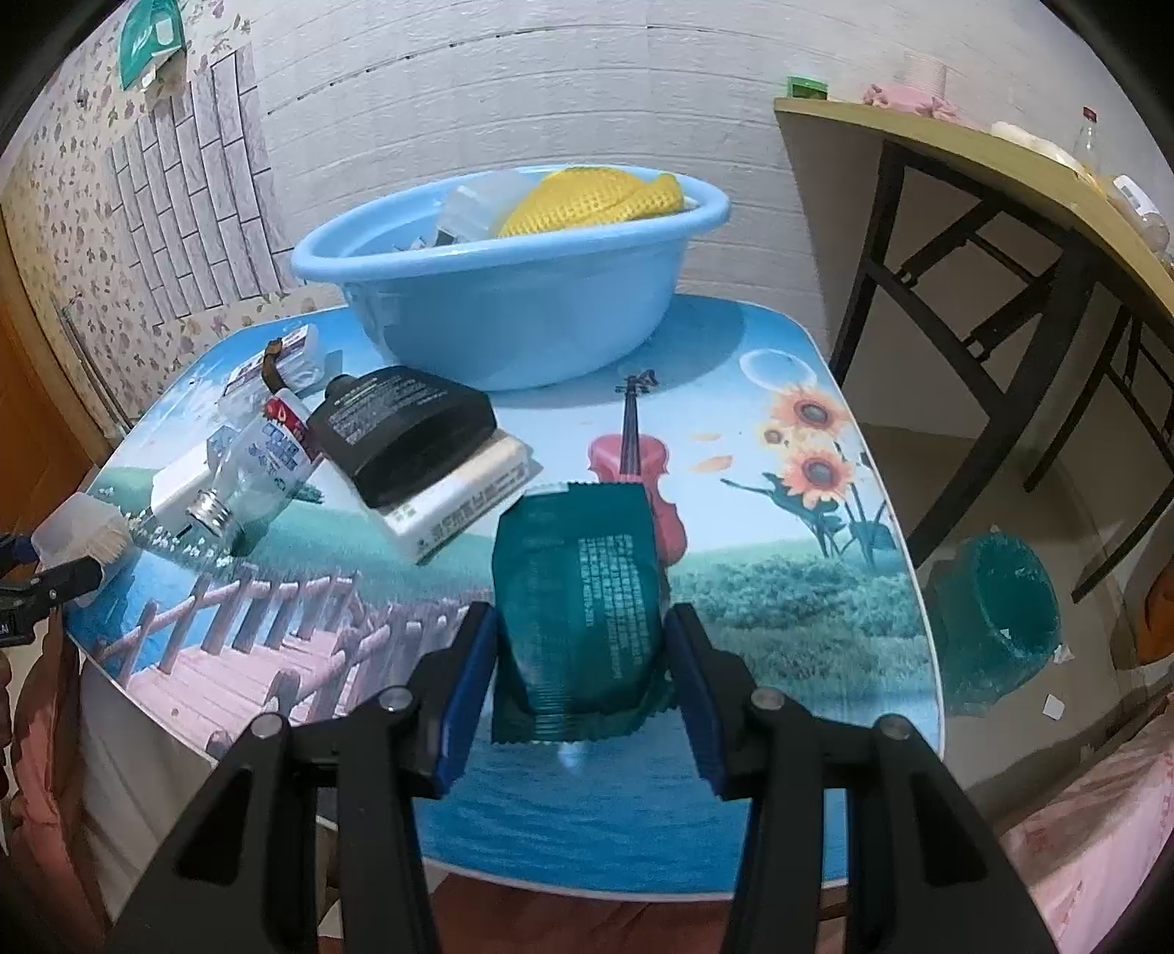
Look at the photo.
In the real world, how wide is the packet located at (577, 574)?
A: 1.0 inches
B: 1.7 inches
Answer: B
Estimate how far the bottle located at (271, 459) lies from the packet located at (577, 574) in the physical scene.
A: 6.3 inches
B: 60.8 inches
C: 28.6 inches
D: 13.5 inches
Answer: A
